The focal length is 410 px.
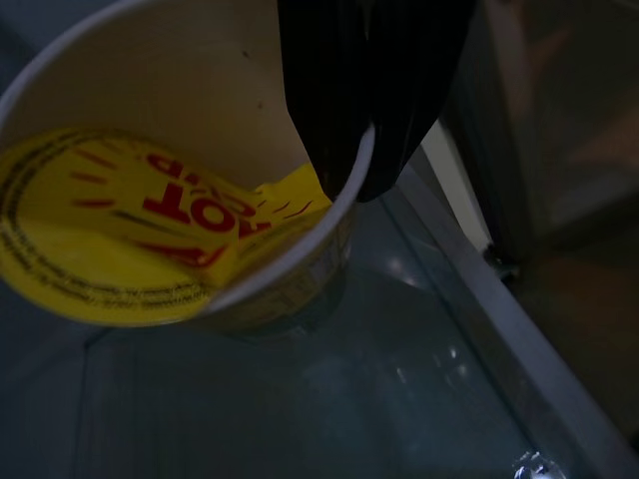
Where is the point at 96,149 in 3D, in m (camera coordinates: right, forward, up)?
(-0.053, 0.095, 0.020)

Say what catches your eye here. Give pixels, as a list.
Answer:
- noodle cup (171, 229)

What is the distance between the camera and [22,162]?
0.079m

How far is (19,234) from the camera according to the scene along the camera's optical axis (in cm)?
6.6

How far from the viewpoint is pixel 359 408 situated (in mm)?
241

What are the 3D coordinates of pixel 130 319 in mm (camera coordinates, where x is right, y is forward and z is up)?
(-30, 64, -14)

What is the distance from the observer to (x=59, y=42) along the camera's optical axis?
0.286 ft

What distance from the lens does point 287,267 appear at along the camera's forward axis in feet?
0.224

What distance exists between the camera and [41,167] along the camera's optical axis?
0.081m

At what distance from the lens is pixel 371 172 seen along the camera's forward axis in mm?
84

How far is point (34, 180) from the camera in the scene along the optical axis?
0.255ft
